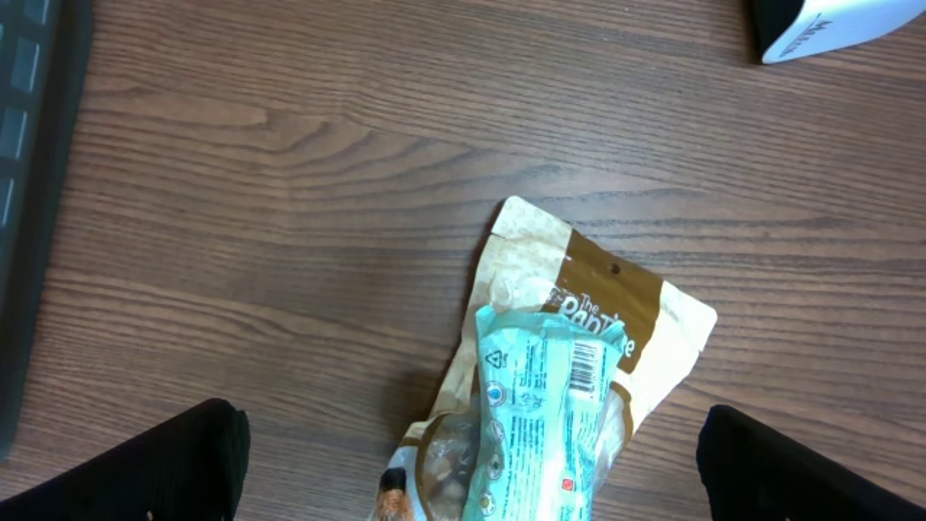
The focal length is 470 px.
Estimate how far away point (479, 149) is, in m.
0.30
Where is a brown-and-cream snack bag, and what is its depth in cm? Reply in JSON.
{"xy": [547, 272], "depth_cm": 26.2}
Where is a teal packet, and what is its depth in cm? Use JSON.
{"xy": [547, 362], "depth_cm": 24.3}
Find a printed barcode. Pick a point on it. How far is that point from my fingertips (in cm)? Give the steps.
Where the fingertips would meet: at (460, 428), depth ≈ 9.5 cm
Printed barcode: at (586, 353), depth ≈ 24.4 cm
Ahead = object depth − fingertip depth = 24.4 − 9.5 = 14.9 cm
Right of the fingertips ≈ 6.4 cm
Down from the fingertips ≈ 1.4 cm
Straight-line distance = √(ahead² + right² + down²) = √(14.9² + 6.4² + 1.4²) = 16.3 cm
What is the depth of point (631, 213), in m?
0.30
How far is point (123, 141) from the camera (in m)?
0.30
